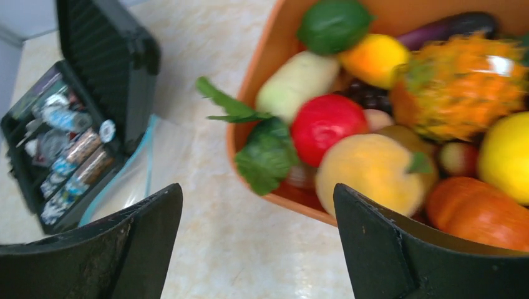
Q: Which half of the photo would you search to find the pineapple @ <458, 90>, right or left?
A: Right
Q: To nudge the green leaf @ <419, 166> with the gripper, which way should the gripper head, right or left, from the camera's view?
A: Right
